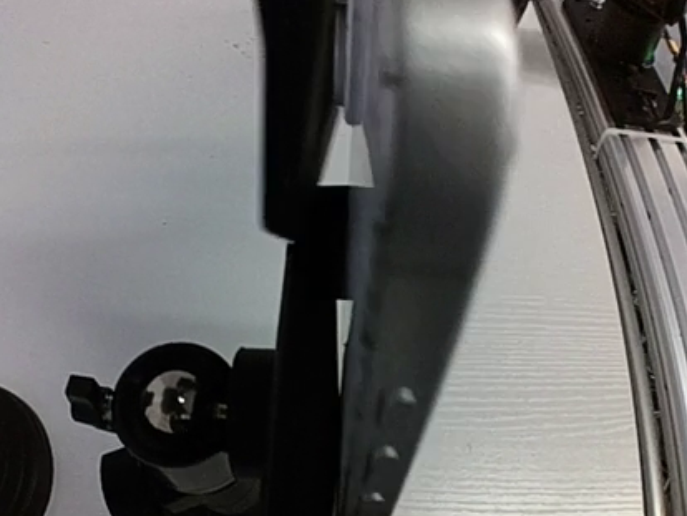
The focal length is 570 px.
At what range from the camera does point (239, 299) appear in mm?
342

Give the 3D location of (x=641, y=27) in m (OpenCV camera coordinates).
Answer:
(0.265, -0.206, 0.427)

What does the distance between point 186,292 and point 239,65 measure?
0.229 metres

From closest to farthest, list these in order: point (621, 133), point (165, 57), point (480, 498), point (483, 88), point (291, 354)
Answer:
point (483, 88), point (291, 354), point (480, 498), point (621, 133), point (165, 57)

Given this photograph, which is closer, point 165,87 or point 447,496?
point 447,496

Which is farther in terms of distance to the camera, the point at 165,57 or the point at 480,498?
the point at 165,57

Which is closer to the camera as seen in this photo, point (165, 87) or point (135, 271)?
point (135, 271)

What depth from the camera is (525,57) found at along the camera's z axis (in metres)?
0.496

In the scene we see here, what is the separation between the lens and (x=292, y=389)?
0.089m

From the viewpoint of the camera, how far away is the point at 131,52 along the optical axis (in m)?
0.482

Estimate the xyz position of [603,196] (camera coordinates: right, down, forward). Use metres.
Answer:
(0.202, -0.049, 0.407)

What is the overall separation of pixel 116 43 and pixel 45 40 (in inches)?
3.58

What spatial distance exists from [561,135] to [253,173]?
25.2 cm

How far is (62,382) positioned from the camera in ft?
0.999

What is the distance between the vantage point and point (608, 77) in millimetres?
463

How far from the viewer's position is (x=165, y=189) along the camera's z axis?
389 mm

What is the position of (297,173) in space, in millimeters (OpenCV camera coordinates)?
(-8, -15, 98)

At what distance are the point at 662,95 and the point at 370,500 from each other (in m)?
0.515

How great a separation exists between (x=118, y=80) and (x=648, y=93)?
473 millimetres

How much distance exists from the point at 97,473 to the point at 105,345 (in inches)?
3.14

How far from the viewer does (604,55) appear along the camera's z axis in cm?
47.4

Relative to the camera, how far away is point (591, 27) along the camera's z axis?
1.624 feet

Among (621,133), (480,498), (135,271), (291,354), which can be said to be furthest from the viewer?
(621,133)
